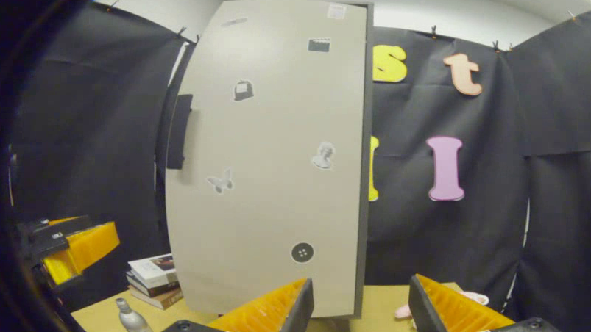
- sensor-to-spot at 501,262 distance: 64.5 cm
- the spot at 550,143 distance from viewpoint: 49.7 cm
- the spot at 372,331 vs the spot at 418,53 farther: the spot at 418,53
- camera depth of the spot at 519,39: 68.9 cm
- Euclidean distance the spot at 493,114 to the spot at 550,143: 31.5 cm
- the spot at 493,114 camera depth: 75.1 cm
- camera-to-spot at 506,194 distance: 67.8 cm
